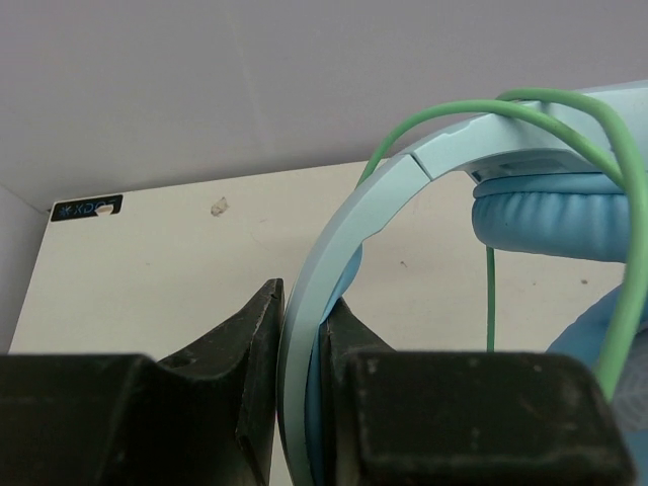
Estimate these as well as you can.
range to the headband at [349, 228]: 10cm
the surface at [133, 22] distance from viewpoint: 39cm
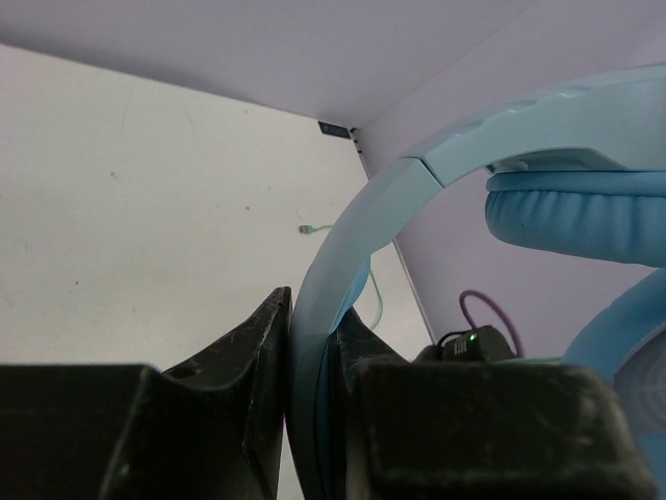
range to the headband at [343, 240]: 10cm
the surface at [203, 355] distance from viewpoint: 9cm
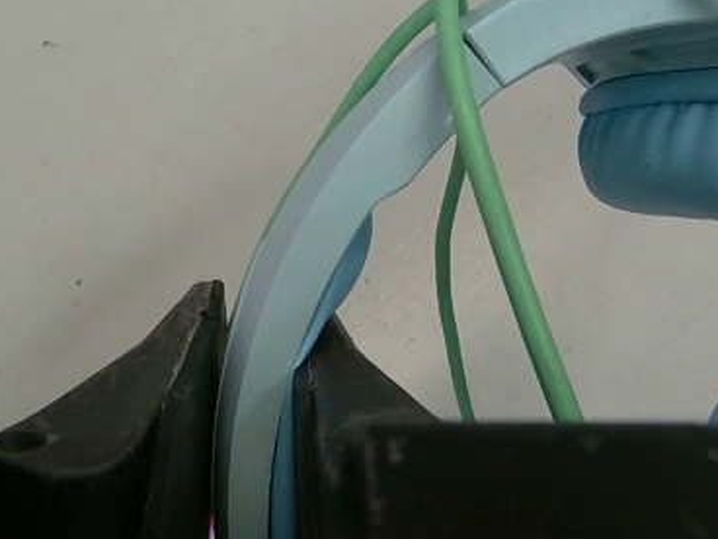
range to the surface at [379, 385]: 10cm
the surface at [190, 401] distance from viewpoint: 9cm
